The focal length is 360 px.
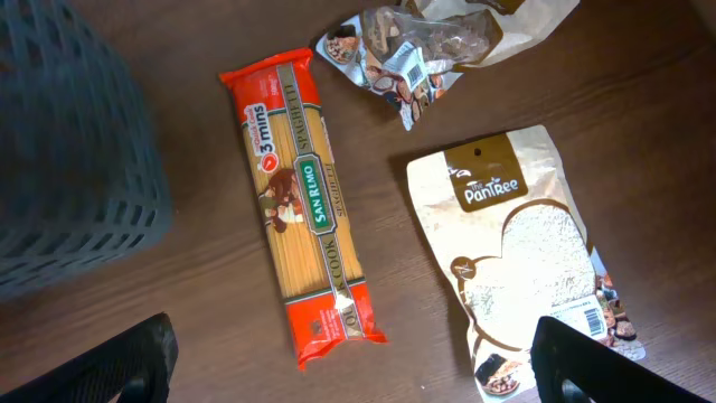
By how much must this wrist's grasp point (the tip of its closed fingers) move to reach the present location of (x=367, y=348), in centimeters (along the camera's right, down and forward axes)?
(1.2, 10.9, 25.7)

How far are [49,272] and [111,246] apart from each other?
0.05 metres

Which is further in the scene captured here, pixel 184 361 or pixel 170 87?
pixel 170 87

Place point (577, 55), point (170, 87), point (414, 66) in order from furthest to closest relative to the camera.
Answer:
point (170, 87) → point (577, 55) → point (414, 66)

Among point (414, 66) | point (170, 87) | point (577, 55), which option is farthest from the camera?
point (170, 87)

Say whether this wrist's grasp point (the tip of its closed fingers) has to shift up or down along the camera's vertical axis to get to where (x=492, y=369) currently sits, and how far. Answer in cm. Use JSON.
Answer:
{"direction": "down", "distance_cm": 11.5}

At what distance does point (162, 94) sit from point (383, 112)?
0.837ft

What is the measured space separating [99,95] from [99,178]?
0.275 feet

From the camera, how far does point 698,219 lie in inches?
13.68

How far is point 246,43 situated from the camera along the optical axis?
16.49 inches

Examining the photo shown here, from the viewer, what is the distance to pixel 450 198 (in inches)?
14.06

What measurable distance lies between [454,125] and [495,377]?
0.24 meters

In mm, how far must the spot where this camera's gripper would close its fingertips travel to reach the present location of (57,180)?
227

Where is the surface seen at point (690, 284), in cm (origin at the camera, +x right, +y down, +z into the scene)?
(31.6, 7.9, 33.9)

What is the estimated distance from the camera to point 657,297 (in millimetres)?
339

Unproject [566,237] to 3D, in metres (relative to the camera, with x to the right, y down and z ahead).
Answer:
(0.201, 0.035, 0.343)

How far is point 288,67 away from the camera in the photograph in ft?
1.23

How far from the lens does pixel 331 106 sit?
0.40m

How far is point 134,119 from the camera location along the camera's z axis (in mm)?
356

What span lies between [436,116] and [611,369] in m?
0.34

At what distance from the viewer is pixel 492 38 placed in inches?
14.74

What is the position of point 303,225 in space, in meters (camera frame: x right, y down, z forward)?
(-0.048, 0.023, 0.340)

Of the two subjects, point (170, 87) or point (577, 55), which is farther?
point (170, 87)

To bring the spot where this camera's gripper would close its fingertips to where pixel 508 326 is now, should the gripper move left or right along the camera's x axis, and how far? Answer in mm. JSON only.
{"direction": "right", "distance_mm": 138}

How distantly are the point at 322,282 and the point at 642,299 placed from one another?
11.90 inches

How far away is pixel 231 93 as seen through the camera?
409mm
